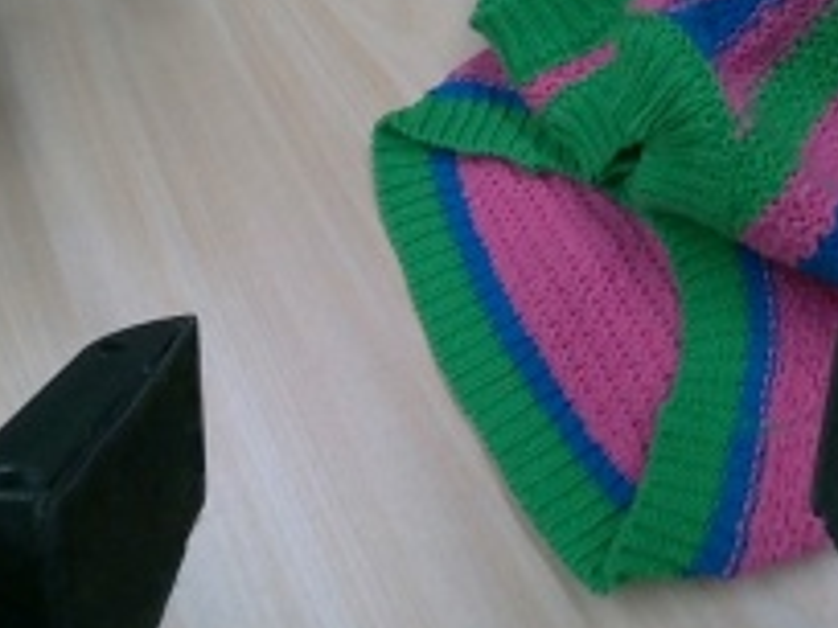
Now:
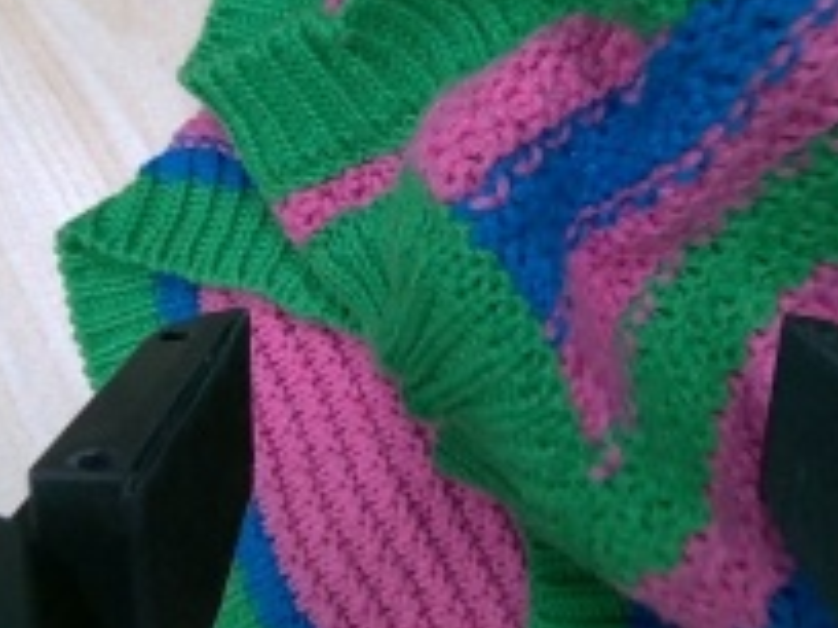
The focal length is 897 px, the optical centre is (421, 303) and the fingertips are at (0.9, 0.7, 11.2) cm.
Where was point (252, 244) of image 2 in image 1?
[497, 129]
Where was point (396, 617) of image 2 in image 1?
[594, 338]
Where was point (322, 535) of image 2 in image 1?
[546, 287]
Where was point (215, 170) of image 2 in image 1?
[474, 91]
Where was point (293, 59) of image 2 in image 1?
out of view
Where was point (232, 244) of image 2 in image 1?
[484, 129]
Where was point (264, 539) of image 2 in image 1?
[505, 296]
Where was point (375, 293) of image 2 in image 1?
[589, 122]
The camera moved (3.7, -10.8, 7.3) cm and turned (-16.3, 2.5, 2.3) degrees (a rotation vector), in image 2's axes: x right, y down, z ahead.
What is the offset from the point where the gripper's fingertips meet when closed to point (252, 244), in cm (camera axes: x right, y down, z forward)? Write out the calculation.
Match in image 1: (497, 129)
Lens distortion: small
Corrected for the turn = (497, 129) rotated by (16.3, -2.5, -2.3) degrees = (450, -161)
Shift in y = -161 - 244 = -405 px
Pixels from centre = -161 - 303 = -464 px
Depth = (focal length * move down - pixels from centre * move ahead) / shift = (897 * (-10.8) - (-464) * 7.3) / (-405) = (-9687.6 - (-3387.2)) / (-405) = -6300.4 / (-405) = 15.6 cm
Right of the camera = (x - centre x) * depth / focal length = (252 - 421) * 15.6 / 897 = -2.9 cm
Down from the camera = (y - centre y) * depth / focal length = (244 - 303) * 15.6 / 897 = -1.0 cm
Offset = (right, down, depth) - fingertips = (-2.9, -1.0, 15.6) - (0.9, 0.7, 11.2) = (-3.8, -1.7, 4.4) cm
Would closing now pinch that exact spot? no
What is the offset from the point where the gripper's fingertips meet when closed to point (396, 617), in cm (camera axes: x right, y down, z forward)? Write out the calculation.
Match in image 1: (594, 338)
Lens distortion: small
Corrected for the turn = (594, 338) rotated by (16.3, -2.5, -2.3) degrees = (554, 73)
Shift in y = 73 - 617 = -544 px
Pixels from centre = 73 - 303 = -230 px
Depth = (focal length * move down - pixels from centre * move ahead) / shift = (897 * (-10.8) - (-230) * 7.3) / (-544) = (-9687.6 - (-1679)) / (-544) = -8008.6 / (-544) = 14.7 cm
Right of the camera = (x - centre x) * depth / focal length = (396 - 421) * 14.7 / 897 = -0.4 cm
Down from the camera = (y - centre y) * depth / focal length = (617 - 303) * 14.7 / 897 = 5.1 cm
Offset = (right, down, depth) - fingertips = (-0.4, 5.1, 14.7) - (0.9, 0.7, 11.2) = (-1.3, 4.4, 3.5) cm
Would closing now pinch that exact spot? no
